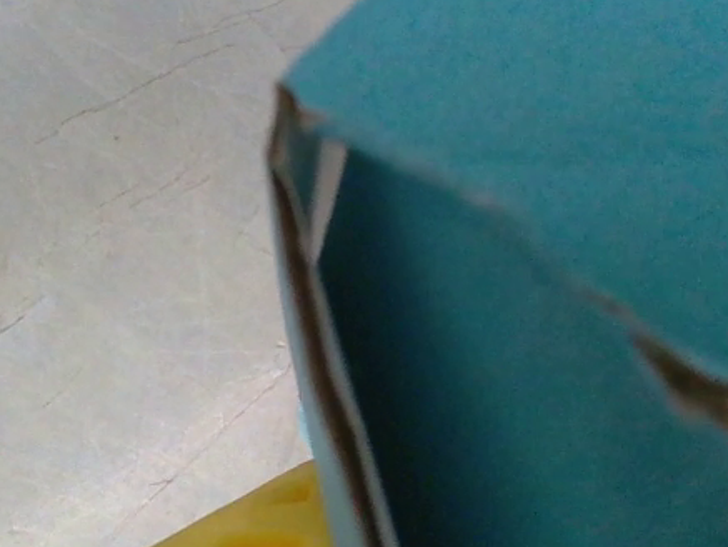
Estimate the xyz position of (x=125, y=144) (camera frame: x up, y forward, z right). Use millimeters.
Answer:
(41, 204, -75)

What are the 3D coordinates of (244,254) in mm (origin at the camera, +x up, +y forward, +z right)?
(7, 238, -44)

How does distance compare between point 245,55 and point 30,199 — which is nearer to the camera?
point 30,199

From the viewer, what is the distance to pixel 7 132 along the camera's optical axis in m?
0.18

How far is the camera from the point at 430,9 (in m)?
0.19

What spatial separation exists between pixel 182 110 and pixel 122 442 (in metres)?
0.11

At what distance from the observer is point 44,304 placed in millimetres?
196

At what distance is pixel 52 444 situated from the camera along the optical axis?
0.672 feet

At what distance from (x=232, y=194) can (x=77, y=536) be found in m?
0.12

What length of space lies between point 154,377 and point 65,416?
3.0 centimetres

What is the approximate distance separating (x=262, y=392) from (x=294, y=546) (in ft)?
0.61

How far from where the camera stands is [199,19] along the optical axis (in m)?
0.21

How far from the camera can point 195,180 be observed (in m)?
0.22

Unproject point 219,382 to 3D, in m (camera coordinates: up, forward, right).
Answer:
(-0.040, 0.240, -0.053)

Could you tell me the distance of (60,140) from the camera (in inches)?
7.55

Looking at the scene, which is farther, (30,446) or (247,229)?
(247,229)

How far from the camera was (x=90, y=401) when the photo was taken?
0.21 m

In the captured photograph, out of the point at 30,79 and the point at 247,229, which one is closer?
the point at 30,79

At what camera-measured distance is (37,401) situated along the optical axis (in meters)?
0.20

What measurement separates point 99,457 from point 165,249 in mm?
72

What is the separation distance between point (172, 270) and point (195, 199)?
0.03m
